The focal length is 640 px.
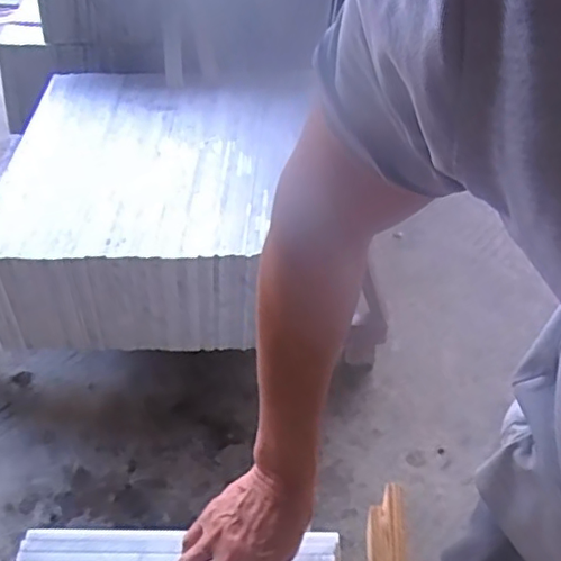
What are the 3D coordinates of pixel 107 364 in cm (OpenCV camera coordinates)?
(-44.2, 21.5, 164.9)

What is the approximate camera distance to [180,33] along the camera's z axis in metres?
1.56

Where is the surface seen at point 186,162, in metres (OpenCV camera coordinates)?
(-0.205, -0.258, 1.387)

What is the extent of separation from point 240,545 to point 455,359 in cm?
119.8

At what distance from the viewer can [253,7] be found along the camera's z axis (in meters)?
1.54

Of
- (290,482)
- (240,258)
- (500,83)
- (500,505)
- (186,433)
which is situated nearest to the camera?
(500,83)

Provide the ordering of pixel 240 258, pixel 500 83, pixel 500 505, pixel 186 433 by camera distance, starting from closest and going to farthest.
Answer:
1. pixel 500 83
2. pixel 500 505
3. pixel 240 258
4. pixel 186 433

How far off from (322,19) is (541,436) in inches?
56.98

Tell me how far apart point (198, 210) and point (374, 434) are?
66.2 centimetres

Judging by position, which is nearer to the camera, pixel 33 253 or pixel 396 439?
pixel 33 253

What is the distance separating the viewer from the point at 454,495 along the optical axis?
136.4 cm

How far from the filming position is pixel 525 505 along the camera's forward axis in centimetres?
45.9

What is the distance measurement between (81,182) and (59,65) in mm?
623

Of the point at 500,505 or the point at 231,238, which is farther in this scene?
the point at 231,238

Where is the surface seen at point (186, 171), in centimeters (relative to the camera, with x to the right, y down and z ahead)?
(-20.0, -23.2, 135.2)

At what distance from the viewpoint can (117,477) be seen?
4.819 ft

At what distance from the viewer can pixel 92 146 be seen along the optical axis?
1485mm

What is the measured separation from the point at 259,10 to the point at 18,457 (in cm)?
121.6

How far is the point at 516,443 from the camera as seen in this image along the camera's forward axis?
46.5 centimetres

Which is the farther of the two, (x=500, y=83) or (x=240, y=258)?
(x=240, y=258)

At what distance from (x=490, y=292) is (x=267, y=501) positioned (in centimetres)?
142.1

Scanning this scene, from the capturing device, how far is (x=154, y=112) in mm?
1541

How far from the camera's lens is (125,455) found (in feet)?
4.93
